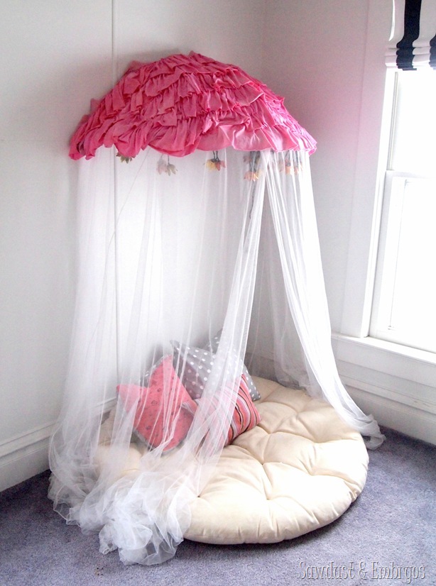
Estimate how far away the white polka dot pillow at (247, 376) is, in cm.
265.0
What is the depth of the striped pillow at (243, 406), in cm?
245.7
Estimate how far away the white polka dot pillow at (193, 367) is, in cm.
237.5
